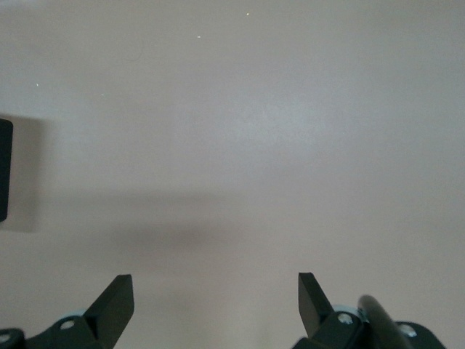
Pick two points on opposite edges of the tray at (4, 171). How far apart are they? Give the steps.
Physical size ≈ 21.5 cm
Edge pixels: (6, 120), (6, 218)
Size in the image = 218 - 120 = 98 px
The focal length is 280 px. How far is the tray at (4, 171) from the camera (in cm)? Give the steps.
Distance = focal length * physical size / size in the image = 280 * 21.5 / 98 = 61.4 cm
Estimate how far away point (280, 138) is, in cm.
61.1
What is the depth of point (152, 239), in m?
0.628
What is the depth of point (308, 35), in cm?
59.2
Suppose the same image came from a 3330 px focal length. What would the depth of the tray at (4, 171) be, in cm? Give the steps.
Distance = focal length * physical size / size in the image = 3330 * 21.5 / 98 = 730.6 cm
